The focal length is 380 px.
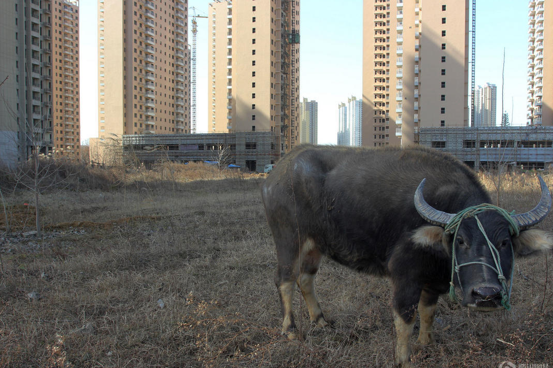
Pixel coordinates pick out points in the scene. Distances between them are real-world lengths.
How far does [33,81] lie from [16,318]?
49.3 metres

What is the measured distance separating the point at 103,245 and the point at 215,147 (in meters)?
53.3

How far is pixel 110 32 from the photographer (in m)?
71.2

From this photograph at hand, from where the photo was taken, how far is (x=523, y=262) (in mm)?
5267

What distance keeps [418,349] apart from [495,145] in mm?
43840

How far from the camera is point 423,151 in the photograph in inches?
134

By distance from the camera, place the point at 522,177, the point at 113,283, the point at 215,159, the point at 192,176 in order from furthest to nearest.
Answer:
the point at 215,159, the point at 192,176, the point at 522,177, the point at 113,283

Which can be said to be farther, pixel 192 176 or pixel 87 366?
pixel 192 176

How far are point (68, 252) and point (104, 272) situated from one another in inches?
73.5

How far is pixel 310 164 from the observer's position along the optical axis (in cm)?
369

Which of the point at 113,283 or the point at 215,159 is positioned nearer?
the point at 113,283

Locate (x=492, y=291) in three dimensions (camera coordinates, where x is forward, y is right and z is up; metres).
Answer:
(2.33, 1.36, -0.67)

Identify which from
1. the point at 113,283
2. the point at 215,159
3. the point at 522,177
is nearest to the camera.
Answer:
the point at 113,283

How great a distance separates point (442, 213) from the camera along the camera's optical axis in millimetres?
2648

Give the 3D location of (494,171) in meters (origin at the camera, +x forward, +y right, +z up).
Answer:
(10.40, 6.09, 0.36)

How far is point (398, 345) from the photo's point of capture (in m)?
2.96

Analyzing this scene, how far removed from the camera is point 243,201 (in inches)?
561

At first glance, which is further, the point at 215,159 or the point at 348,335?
the point at 215,159

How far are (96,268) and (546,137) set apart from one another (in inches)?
2048

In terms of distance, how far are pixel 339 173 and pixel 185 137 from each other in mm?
61928

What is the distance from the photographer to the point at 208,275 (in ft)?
17.3

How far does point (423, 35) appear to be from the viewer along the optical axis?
52.0m

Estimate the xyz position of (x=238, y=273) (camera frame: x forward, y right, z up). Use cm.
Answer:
(537, -53, -126)
